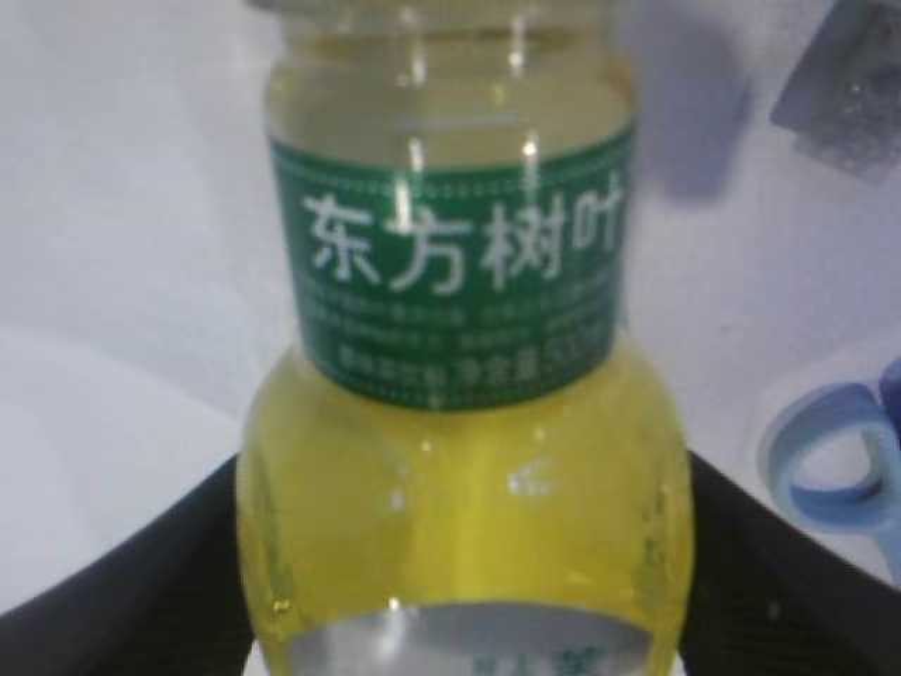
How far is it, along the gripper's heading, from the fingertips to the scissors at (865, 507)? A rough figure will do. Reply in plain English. About 28 mm, forward only.
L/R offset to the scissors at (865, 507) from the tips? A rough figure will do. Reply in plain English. 89 mm to the right, more or less.
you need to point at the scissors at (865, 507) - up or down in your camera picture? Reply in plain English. Down in the wrist-cam view.
